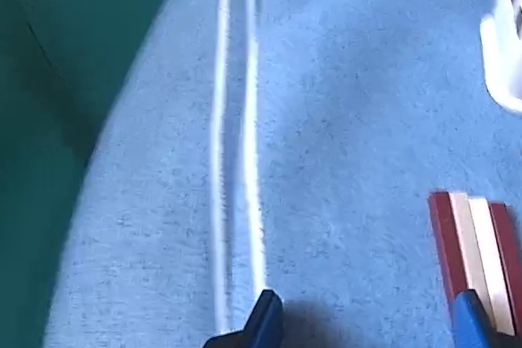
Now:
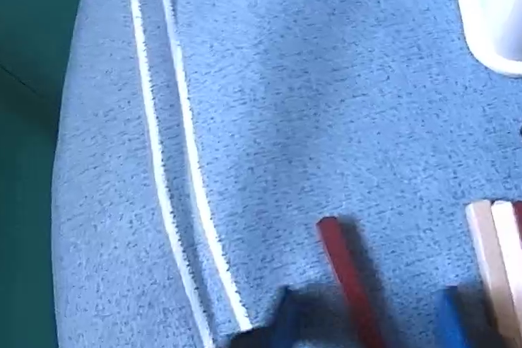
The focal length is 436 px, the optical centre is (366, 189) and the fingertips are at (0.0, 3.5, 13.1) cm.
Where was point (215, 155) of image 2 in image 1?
[272, 118]
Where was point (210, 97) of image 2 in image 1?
[276, 77]
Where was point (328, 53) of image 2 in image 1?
[377, 68]
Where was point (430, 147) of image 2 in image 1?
[448, 151]
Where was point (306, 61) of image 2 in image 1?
[359, 69]
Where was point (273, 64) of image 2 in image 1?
[332, 64]
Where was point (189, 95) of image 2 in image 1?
[258, 75]
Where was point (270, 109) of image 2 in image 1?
[324, 94]
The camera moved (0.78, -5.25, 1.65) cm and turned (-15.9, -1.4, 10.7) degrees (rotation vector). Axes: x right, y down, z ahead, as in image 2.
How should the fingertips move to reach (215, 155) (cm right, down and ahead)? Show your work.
Match in image 1: (272, 118)
Lens distortion: small
With the camera's turn undone = (272, 118) rotated by (15.9, 1.4, -10.7) degrees = (251, 6)
Shift in y = 6 - 155 = -149 px
Pixels from centre = 6 - 189 = -183 px
Depth = (focal length * move down - pixels from centre * move ahead) / shift = (436 * (-5.25) - (-183) * 1.65) / (-149) = (-2289 - (-301.95)) / (-149) = -1987.05 / (-149) = 13.3 cm
Right of the camera: about -4.8 cm
Down from the camera: about -1.1 cm
From the fingertips = (right, down, depth) - fingertips = (-4.8, -1.1, 13.3) - (0.0, 3.5, 13.1) = (-4.8, -4.6, 0.2) cm
Between the fingers? no
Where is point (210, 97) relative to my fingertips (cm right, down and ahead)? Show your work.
Match in image 1: (276, 77)
Lens distortion: noticeable, but triangulation still works here
With the camera's turn undone = (276, 77) rotated by (15.9, 1.4, -10.7) degrees = (244, -43)
Shift in y = -43 - 97 = -140 px
Pixels from centre = -43 - 189 = -232 px
Depth = (focal length * move down - pixels from centre * move ahead) / shift = (436 * (-5.25) - (-232) * 1.65) / (-140) = (-2289 - (-382.8)) / (-140) = -1906.2 / (-140) = 13.6 cm
Right of the camera: about -5.2 cm
Down from the camera: about -3.0 cm
From the fingertips = (right, down, depth) - fingertips = (-5.2, -3.0, 13.6) - (0.0, 3.5, 13.1) = (-5.2, -6.5, 0.5) cm
Between the fingers? no
